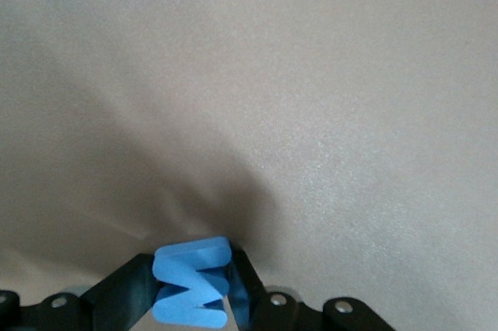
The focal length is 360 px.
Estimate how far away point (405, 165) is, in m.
0.146
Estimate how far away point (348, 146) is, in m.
0.143
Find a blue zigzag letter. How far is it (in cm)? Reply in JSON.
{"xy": [190, 265], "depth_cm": 13.9}
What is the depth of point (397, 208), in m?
0.150
